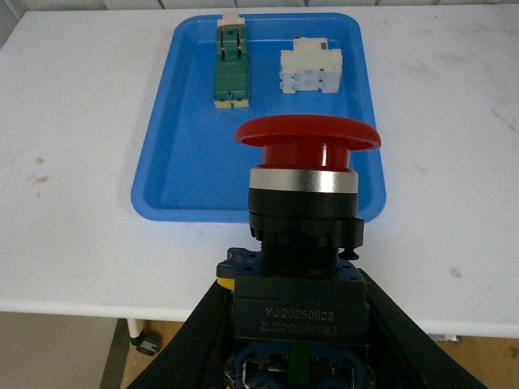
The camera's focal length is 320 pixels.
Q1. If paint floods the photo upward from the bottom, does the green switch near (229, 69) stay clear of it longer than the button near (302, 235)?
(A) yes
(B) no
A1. A

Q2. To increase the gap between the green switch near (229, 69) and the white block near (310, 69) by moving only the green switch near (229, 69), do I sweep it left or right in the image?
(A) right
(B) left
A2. B

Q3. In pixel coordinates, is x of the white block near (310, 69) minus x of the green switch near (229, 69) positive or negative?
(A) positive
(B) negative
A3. A

